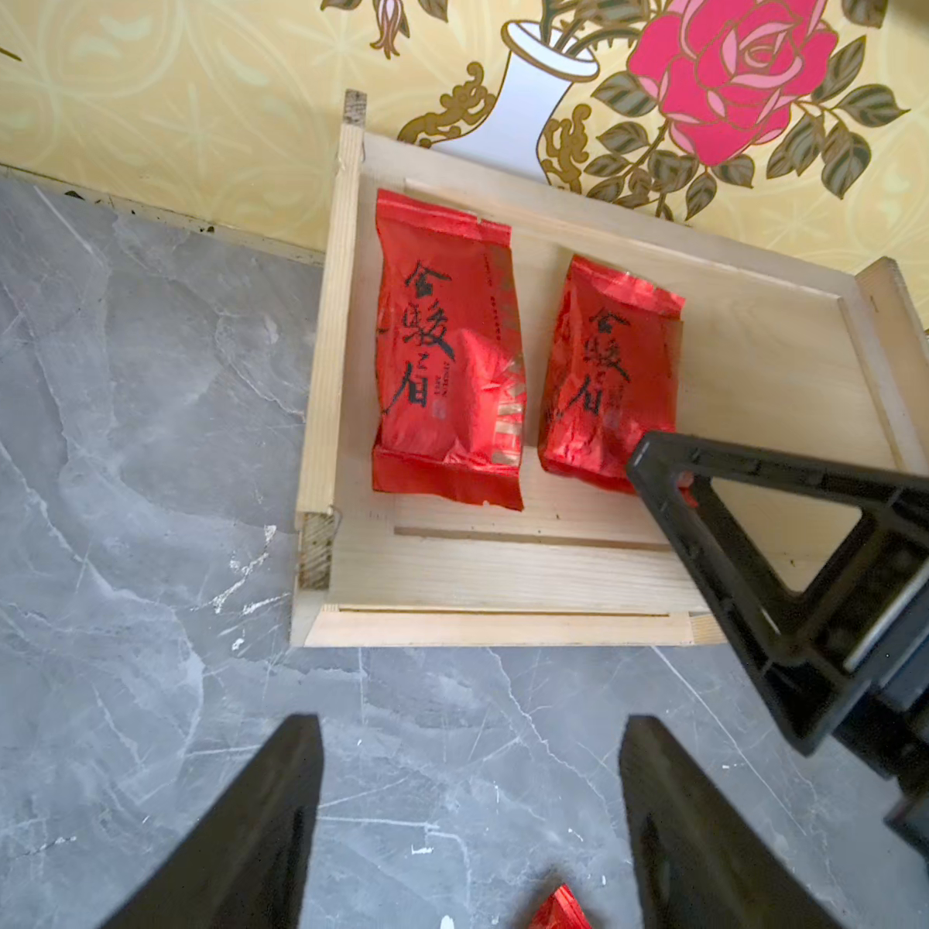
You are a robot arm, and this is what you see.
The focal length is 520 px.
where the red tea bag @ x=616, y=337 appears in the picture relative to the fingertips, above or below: above
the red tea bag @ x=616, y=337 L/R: right
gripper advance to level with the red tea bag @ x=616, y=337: 5 inches
